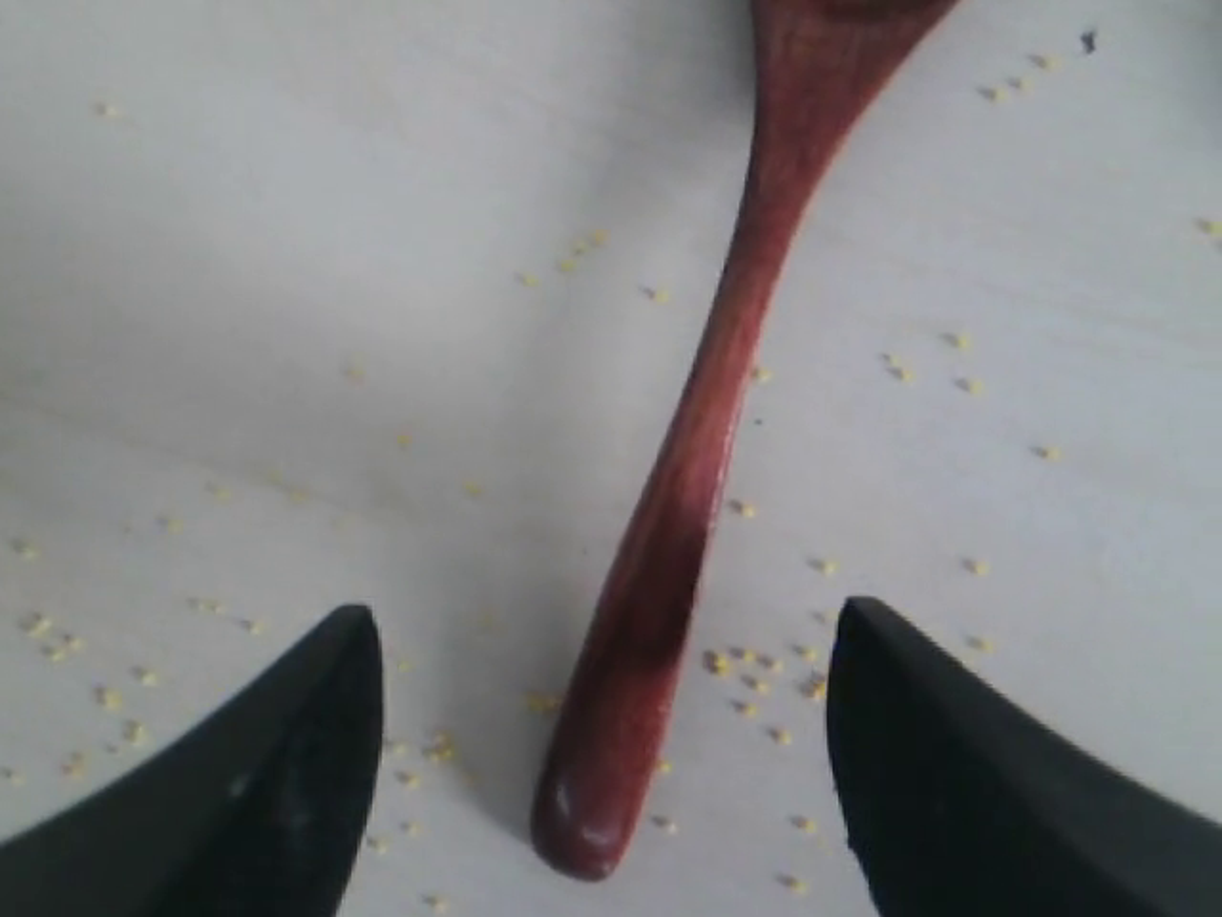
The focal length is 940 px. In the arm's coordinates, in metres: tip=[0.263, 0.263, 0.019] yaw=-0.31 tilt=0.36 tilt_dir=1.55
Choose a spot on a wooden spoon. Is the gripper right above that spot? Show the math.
Wooden spoon: at (825, 52)
Spot straight below the gripper: (616, 629)
Gap right in the image ≈ 0.028 m
Gap up in the image ≈ 0.086 m
Image right, in the arm's axes = (cos(yaw), sin(yaw)) = (cos(-0.31), sin(-0.31)) = (0.952, -0.305)
Image up, in the arm's axes = (-sin(yaw), cos(yaw)) = (0.305, 0.952)
Move = gap right × image right + gap up × image up = 0.028 × (0.952, -0.305) + 0.086 × (0.305, 0.952) = (0.053, 0.073) m
New position = tip + move = (0.263, 0.263) + (0.053, 0.073) = (0.316, 0.336) m
Length of the move = √(0.053² + 0.073²) = 0.090 m
Lined up (within 0.02 m)? 0.090 ≥ 0.02, so no
